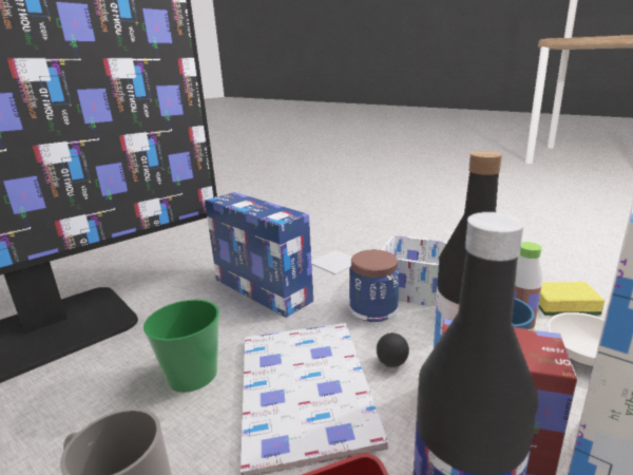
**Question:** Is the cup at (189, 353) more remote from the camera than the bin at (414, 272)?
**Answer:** no

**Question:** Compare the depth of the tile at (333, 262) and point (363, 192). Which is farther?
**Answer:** point (363, 192)

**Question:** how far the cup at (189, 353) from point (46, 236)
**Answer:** 30.8 centimetres

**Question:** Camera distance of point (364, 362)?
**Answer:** 57.5 centimetres

